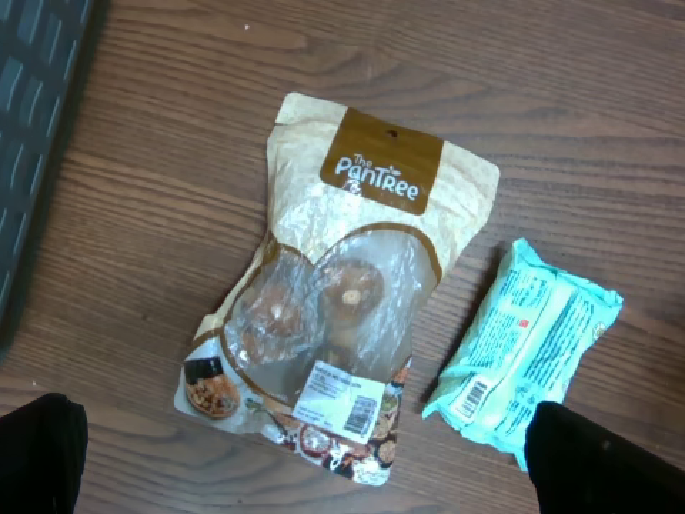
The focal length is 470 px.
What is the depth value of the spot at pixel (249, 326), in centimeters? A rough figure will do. 28
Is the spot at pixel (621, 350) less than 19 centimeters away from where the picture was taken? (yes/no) No
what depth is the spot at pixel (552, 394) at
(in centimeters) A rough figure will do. 29
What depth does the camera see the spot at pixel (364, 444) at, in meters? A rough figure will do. 0.28
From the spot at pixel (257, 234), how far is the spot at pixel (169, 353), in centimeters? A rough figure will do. 10
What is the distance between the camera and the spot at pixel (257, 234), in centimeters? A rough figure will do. 31
